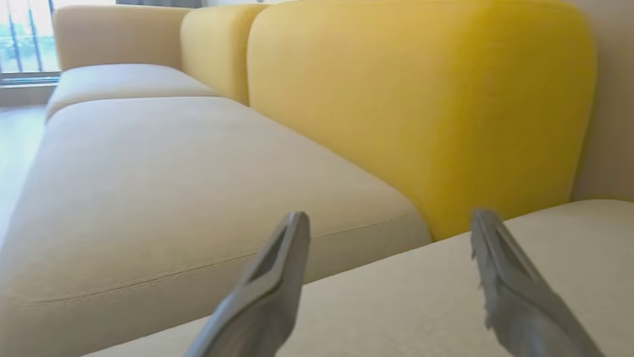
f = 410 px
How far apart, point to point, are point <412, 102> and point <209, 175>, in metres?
0.371 m
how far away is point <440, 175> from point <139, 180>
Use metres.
0.496 m
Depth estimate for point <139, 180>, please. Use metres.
0.727 m
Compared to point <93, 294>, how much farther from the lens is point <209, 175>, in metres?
0.261 m
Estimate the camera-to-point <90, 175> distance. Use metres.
0.754 m
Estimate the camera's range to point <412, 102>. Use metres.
0.689 m
